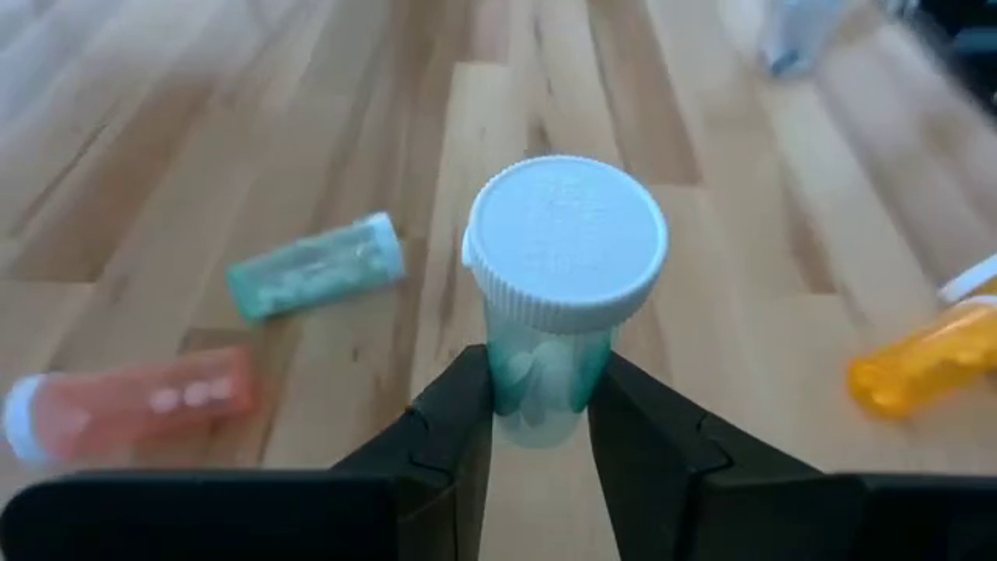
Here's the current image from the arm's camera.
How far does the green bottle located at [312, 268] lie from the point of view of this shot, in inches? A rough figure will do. Approximately 7 inches.
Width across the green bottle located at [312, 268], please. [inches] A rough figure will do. Approximately 1 inch.
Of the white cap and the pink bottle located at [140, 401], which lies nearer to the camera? The white cap.
